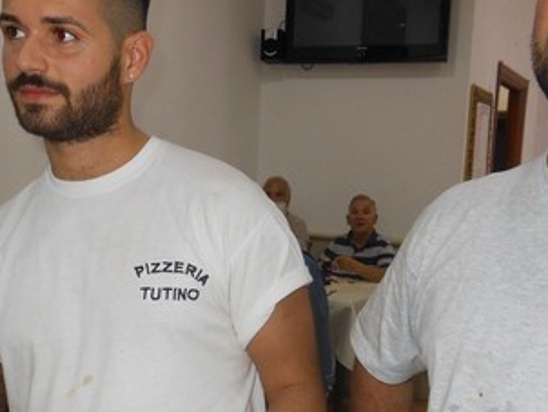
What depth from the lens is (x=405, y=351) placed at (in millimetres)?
1182

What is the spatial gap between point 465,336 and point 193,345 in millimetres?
448

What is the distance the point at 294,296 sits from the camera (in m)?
1.20

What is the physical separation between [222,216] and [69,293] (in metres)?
0.30

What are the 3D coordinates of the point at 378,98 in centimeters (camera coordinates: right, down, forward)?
(77, -78, 517)

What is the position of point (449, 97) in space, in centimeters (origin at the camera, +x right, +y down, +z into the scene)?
(124, -76, 498)

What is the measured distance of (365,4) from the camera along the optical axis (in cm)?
493

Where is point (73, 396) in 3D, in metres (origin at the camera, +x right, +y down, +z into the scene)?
(-0.34, 0.33, 1.15)

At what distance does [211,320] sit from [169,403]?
0.51ft

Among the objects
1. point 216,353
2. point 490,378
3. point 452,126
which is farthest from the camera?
point 452,126

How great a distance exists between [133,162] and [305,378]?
1.65ft

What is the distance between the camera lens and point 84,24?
1250mm

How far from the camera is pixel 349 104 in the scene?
5.26 m

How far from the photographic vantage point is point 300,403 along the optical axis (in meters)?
1.17

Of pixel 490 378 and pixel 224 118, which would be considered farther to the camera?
pixel 224 118

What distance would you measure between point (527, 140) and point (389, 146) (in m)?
2.68

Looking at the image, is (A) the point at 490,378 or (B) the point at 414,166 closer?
(A) the point at 490,378

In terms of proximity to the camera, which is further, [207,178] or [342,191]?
[342,191]

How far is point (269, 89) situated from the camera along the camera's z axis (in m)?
5.51

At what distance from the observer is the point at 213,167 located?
1.30 metres

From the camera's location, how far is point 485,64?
17.6 ft

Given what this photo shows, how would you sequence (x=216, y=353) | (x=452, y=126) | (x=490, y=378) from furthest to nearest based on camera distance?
(x=452, y=126) > (x=216, y=353) > (x=490, y=378)

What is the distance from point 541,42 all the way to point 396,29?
3.99 m
